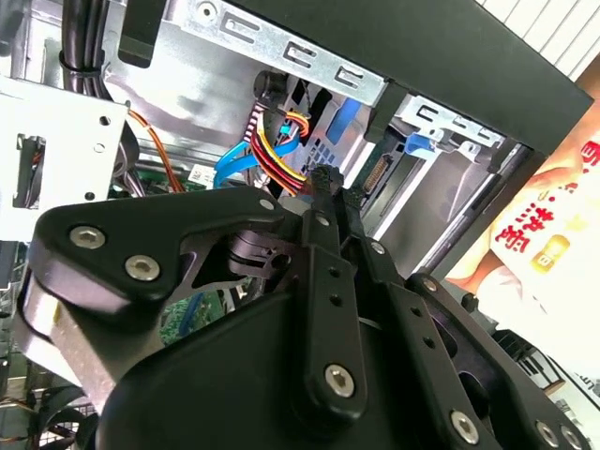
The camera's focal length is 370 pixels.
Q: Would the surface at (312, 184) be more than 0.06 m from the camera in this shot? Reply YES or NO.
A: YES
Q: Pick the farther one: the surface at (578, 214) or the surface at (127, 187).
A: The surface at (578, 214)
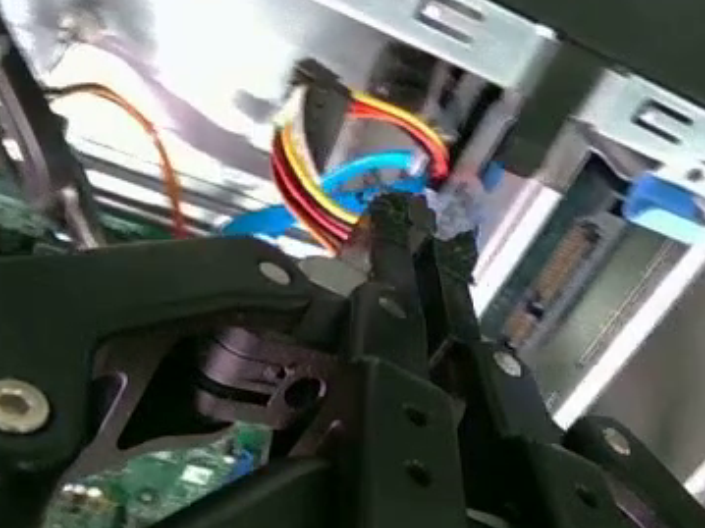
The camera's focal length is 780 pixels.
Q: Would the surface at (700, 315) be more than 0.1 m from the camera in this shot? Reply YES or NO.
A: YES
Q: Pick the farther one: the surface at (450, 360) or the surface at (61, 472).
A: The surface at (450, 360)
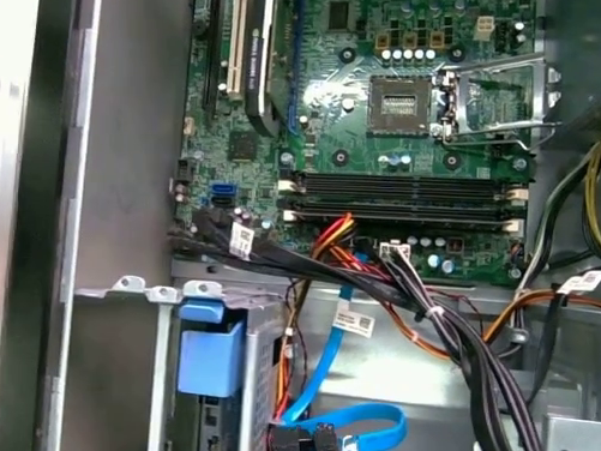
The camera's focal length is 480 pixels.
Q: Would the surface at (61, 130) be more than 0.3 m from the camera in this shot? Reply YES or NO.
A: NO
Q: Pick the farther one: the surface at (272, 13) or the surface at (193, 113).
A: The surface at (193, 113)
